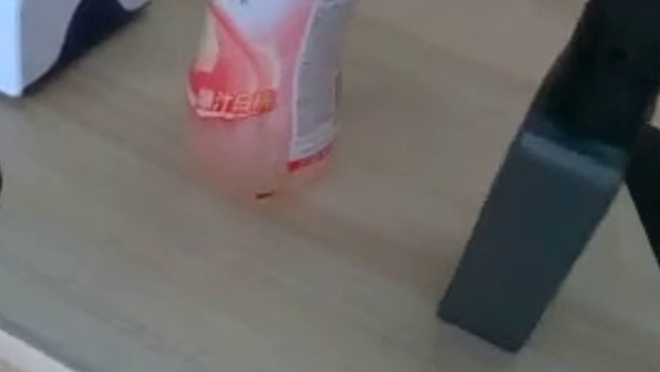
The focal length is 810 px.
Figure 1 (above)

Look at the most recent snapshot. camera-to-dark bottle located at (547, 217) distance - 266 mm.
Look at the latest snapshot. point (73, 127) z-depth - 370 mm.
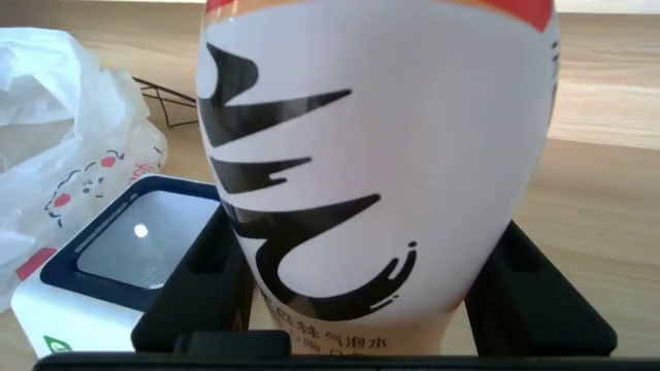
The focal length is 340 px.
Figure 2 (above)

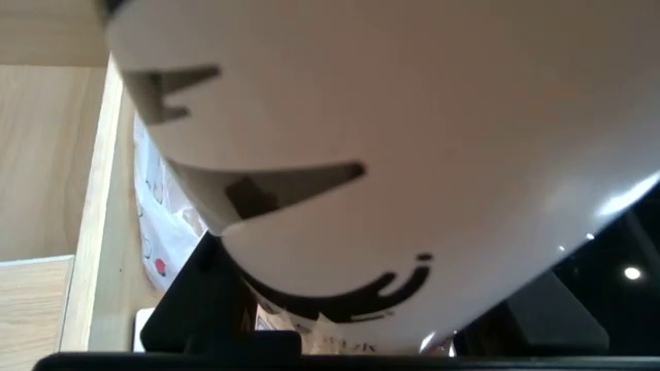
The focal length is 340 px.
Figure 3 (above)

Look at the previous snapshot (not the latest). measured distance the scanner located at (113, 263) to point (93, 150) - 125 mm.
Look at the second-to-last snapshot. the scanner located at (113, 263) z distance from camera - 185 mm.
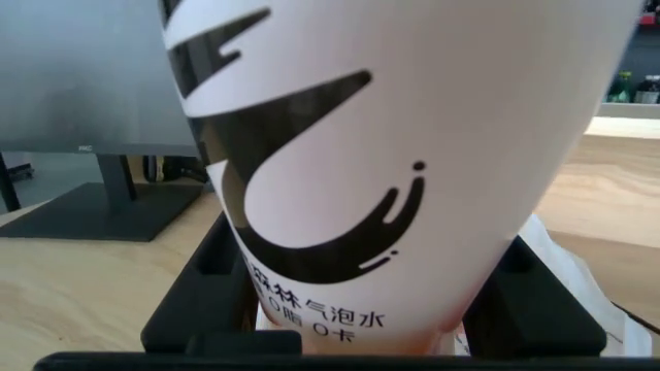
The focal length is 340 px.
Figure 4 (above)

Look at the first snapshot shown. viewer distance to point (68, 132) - 369 mm.
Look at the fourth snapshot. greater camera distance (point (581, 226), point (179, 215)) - Point (179, 215).
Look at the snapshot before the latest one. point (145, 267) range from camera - 426 mm.
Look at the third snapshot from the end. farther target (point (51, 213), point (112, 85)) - Point (112, 85).
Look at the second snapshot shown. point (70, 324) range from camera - 162 mm.
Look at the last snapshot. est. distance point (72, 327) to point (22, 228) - 278 mm.
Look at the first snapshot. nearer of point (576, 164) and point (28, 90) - Point (576, 164).
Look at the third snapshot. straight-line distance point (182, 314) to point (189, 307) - 2 mm.
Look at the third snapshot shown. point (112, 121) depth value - 337 mm.
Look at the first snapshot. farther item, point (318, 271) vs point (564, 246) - Point (318, 271).
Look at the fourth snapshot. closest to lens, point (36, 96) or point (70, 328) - Point (70, 328).
